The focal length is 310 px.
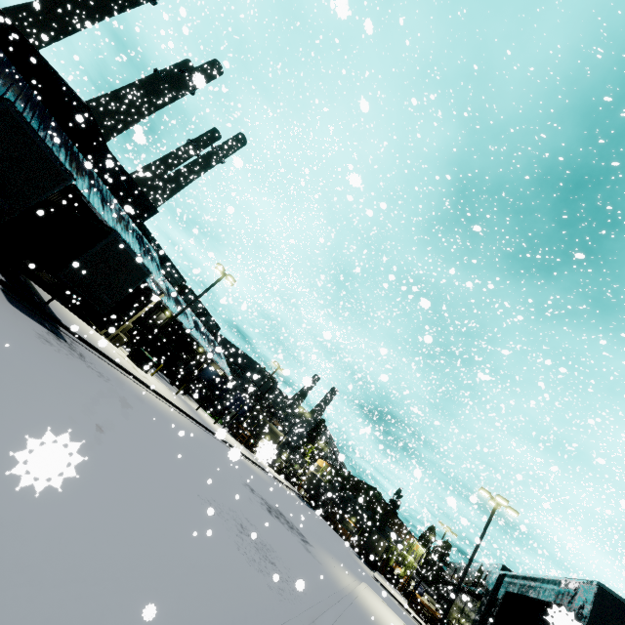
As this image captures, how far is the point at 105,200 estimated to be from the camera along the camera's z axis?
23516 mm

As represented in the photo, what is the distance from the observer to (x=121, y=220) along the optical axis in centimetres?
2492

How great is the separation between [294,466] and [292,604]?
53742mm

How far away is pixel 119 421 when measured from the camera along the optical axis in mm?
10258

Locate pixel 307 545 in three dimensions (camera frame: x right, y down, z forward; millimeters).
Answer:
(-326, 14126, 18953)

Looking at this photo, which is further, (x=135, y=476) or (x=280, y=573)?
(x=280, y=573)

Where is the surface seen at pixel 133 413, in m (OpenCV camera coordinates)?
(-7.13, 4.02, 12.44)

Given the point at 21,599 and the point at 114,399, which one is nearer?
the point at 21,599

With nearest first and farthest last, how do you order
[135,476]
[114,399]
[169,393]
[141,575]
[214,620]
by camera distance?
1. [141,575]
2. [214,620]
3. [135,476]
4. [114,399]
5. [169,393]

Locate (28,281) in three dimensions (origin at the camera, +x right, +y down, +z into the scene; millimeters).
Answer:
(-15206, -1649, 16750)

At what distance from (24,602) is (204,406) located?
4547 cm

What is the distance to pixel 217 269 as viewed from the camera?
2684 centimetres

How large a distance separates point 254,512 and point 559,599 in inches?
458

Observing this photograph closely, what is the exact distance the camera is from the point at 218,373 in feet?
165

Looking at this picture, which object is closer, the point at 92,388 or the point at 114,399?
the point at 92,388

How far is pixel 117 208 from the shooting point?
25.5m

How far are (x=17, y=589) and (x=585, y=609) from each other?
10211 mm

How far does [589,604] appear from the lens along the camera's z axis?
22.0 ft

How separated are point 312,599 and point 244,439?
33.5 meters

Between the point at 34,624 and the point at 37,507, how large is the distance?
1719 millimetres

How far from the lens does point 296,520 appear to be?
24797 mm

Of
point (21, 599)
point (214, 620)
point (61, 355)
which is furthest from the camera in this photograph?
point (61, 355)

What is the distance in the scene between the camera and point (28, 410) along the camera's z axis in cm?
625
